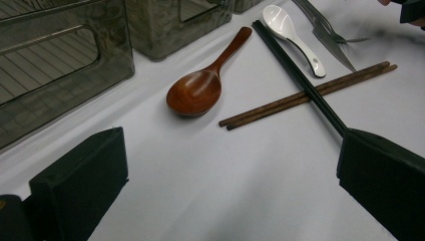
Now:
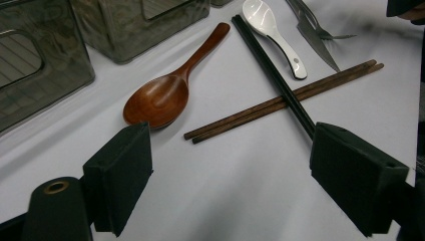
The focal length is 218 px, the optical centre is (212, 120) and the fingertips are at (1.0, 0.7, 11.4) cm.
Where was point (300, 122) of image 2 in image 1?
[325, 115]
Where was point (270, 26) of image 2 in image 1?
[288, 30]
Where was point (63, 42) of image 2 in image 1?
[116, 38]
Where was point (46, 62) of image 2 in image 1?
[101, 55]
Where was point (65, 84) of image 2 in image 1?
[111, 77]
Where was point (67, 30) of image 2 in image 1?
[120, 28]
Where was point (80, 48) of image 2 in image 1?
[127, 44]
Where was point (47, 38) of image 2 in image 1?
[104, 34]
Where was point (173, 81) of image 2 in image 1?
[207, 76]
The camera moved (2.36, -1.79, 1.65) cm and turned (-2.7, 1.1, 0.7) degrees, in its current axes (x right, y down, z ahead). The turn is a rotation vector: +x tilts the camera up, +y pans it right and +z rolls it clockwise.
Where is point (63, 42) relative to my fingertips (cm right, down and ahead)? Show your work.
Match in image 1: (116, 38)
Lens distortion: small
Without the rotation = (116, 38) rotated by (2.7, -1.1, -0.7) degrees = (108, 27)
Disparity in x = 108 - 63 = 45 px
Pixels from centre = 108 - 212 = -104 px
Depth = (focal length × move right - pixels from centre × move ahead) / disparity = (218 × 2.36 - (-104) × 1.65) / 45 = (514.48 - (-171.6)) / 45 = 686.08 / 45 = 15.2 cm
Right of the camera = (x - centre x) × depth / focal length = (63 - 212) × 15.2 / 218 = -10.4 cm
Down from the camera = (y - centre y) × depth / focal length = (42 - 120) × 15.2 / 218 = -5.4 cm
From the fingertips = (right, down, depth) - fingertips = (-10.4, -5.4, 15.2) - (1.0, 0.7, 11.4) = (-11.4, -6.1, 3.8) cm
Is that point where the fingertips would close? no
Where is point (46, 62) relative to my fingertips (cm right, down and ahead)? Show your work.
Match in image 1: (101, 55)
Lens distortion: small
Without the rotation = (101, 55) rotated by (2.7, -1.1, -0.7) degrees = (93, 44)
Disparity in x = 93 - 46 = 47 px
Pixels from centre = 93 - 212 = -119 px
Depth = (focal length × move right - pixels from centre × move ahead) / disparity = (218 × 2.36 - (-119) × 1.65) / 47 = (514.48 - (-196.35)) / 47 = 710.83 / 47 = 15.1 cm
Right of the camera = (x - centre x) × depth / focal length = (46 - 212) × 15.1 / 218 = -11.5 cm
Down from the camera = (y - centre y) × depth / focal length = (62 - 120) × 15.1 / 218 = -4.0 cm
From the fingertips = (right, down, depth) - fingertips = (-11.5, -4.0, 15.1) - (1.0, 0.7, 11.4) = (-12.5, -4.7, 3.7) cm
Is that point where the fingertips would close? no
